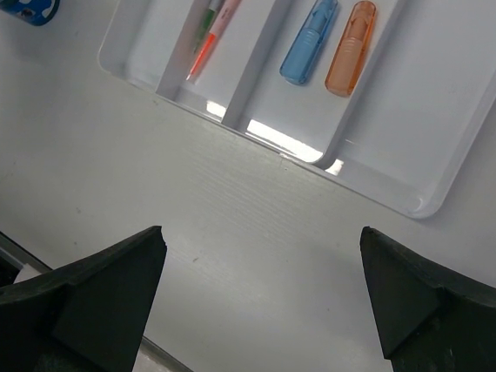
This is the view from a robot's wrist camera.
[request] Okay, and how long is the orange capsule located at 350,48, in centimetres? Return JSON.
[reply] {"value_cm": 9}
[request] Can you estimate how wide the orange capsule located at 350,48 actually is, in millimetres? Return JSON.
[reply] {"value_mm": 26}
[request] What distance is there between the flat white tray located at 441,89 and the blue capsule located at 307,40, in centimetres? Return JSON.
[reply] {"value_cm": 13}
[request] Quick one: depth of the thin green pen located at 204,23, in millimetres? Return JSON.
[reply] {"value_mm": 351}
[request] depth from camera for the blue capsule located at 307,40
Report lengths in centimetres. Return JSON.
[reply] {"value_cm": 31}
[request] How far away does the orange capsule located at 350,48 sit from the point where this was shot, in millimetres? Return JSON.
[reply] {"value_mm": 304}
